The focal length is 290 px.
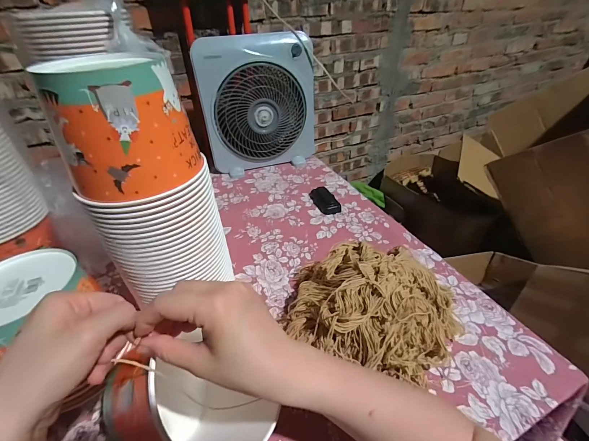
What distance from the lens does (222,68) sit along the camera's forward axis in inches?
29.77

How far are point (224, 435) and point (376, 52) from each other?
1319 mm

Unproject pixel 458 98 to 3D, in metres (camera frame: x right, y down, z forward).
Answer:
(0.840, -0.623, 1.480)

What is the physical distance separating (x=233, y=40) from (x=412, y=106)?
0.99 m

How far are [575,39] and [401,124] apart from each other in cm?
141.0

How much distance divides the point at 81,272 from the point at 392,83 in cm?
131.3

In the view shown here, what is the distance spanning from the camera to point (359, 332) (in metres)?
0.41

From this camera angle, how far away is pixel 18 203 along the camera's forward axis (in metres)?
0.49

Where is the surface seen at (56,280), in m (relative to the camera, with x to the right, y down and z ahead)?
(-0.307, 0.078, 0.372)

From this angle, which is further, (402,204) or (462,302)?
(402,204)

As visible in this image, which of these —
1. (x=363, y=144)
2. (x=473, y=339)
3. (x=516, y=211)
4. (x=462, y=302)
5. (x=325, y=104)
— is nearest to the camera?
(x=473, y=339)

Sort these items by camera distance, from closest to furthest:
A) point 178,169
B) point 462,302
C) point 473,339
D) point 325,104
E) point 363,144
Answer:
point 178,169
point 473,339
point 462,302
point 325,104
point 363,144

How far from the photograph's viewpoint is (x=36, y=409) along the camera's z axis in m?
0.18

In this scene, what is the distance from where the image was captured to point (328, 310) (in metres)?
0.41

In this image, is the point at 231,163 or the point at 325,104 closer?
the point at 231,163

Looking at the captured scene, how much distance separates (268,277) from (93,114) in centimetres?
39.1

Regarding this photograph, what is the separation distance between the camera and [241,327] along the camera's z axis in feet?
0.73

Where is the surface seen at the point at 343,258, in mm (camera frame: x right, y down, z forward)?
(81, 63, 476)

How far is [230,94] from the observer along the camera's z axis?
78.3 cm

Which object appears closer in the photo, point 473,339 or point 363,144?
point 473,339

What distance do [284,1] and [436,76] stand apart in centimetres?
86.2

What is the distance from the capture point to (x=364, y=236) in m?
0.66

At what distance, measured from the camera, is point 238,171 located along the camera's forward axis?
0.89m
